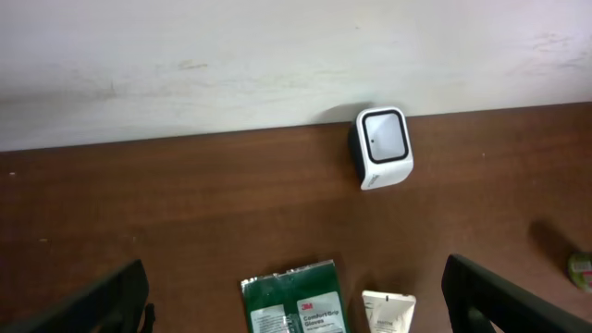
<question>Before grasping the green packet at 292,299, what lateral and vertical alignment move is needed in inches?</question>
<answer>0.3 left / 11.5 down</answer>
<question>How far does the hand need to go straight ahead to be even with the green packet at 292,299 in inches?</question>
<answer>9.3</answer>
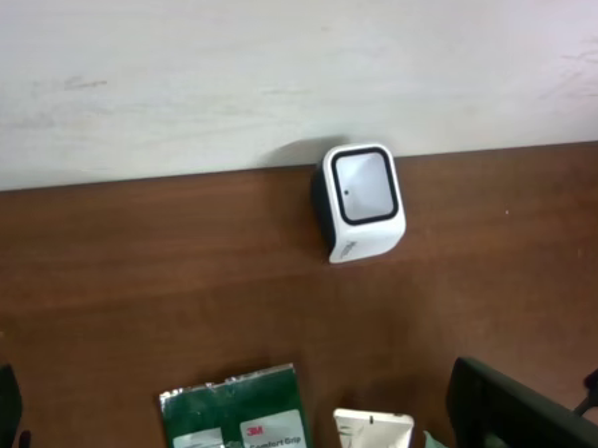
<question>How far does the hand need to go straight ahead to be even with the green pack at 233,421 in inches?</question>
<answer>9.3</answer>
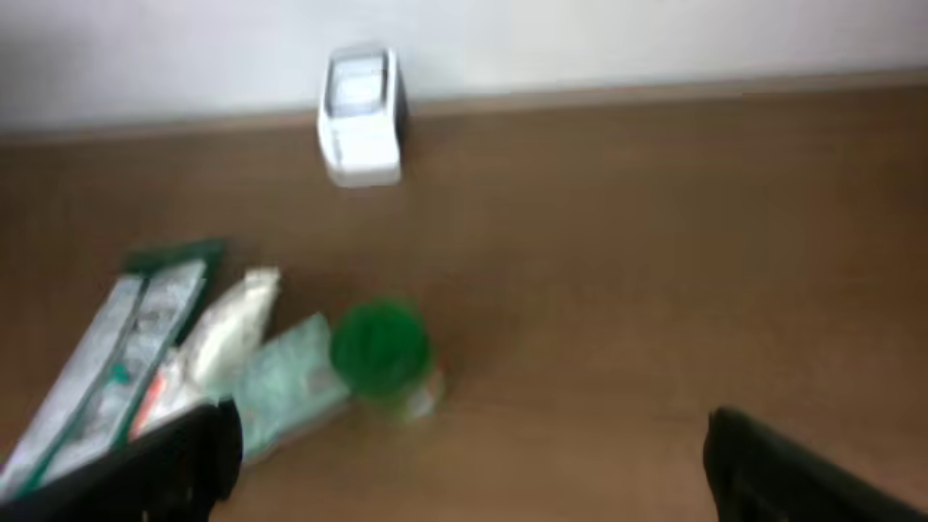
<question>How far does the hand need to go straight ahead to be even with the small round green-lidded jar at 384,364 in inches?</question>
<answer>7.0</answer>
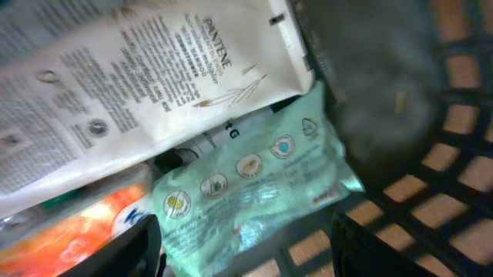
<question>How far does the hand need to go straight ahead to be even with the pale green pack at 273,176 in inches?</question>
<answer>1.3</answer>
